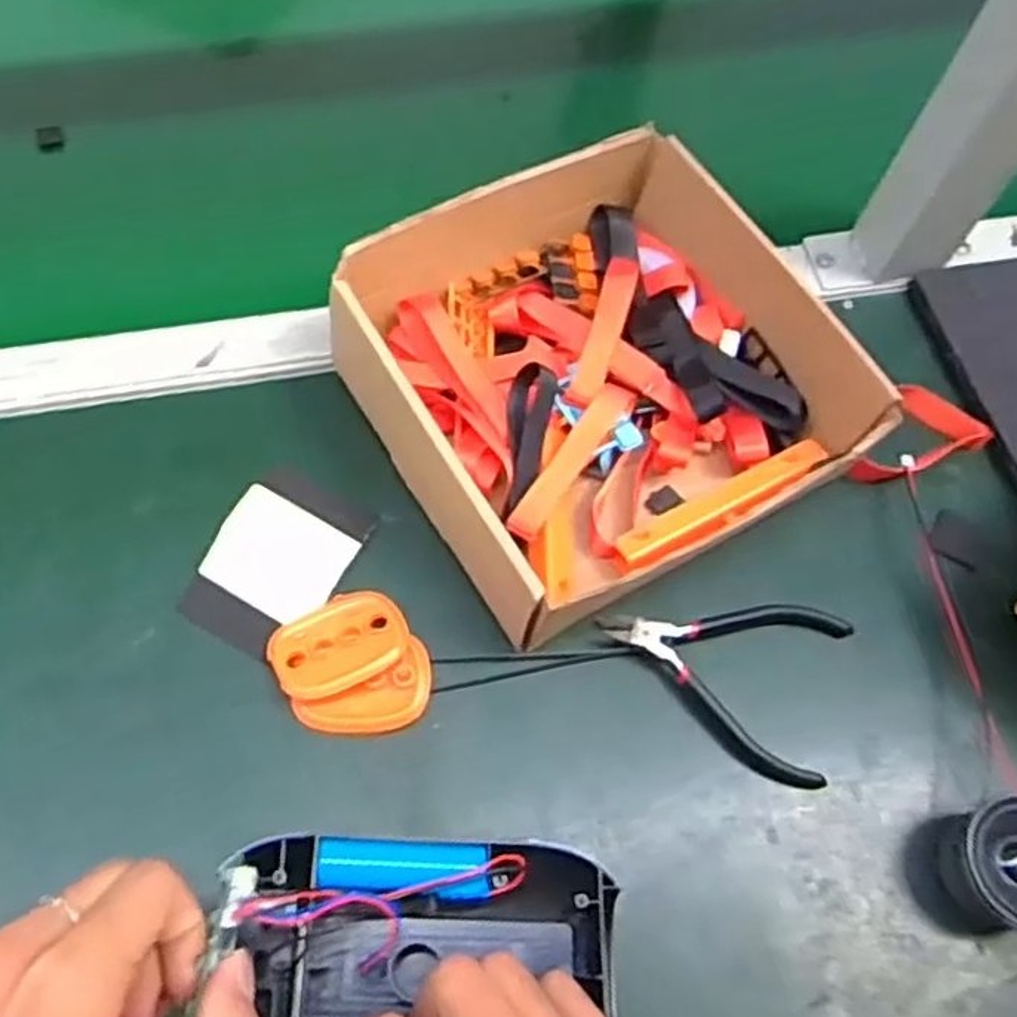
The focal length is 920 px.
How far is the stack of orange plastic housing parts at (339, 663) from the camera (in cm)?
42.8
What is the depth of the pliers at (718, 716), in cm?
42.3
